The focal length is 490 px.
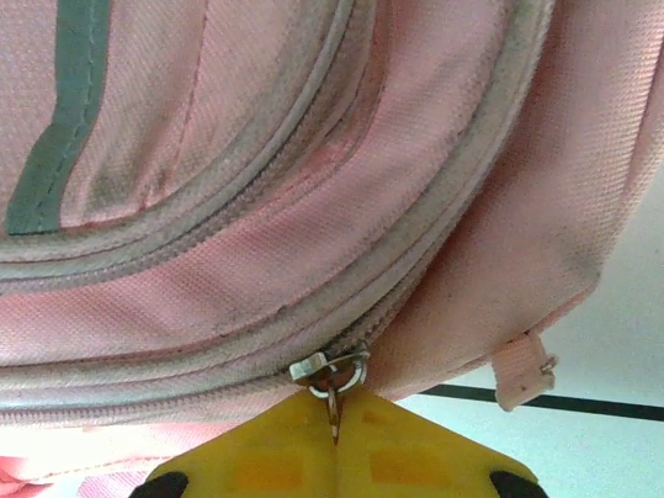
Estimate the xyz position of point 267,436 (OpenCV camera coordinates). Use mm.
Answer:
(-10, 28, 74)

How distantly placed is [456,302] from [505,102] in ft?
0.123

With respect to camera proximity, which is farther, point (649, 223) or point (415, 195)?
point (649, 223)

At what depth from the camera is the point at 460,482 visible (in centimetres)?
6.1

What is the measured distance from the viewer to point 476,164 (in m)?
0.083

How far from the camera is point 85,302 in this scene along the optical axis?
0.278 ft

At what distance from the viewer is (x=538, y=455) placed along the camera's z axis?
0.481 feet

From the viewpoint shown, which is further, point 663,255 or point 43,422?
point 663,255

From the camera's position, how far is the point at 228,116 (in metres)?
0.081

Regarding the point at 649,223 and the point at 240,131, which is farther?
the point at 649,223

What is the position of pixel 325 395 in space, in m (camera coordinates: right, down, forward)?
(-0.001, 0.026, 0.087)

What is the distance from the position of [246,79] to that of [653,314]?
12.9 cm

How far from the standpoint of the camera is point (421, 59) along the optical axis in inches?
3.26

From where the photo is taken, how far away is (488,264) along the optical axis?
0.093 m

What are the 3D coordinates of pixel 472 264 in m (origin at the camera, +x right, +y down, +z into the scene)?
(0.027, 0.003, 0.094)

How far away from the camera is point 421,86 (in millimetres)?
83

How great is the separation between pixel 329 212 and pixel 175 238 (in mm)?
27

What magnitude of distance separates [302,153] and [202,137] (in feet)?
0.056

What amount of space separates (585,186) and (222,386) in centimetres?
7.4

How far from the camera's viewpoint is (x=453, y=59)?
0.267 ft
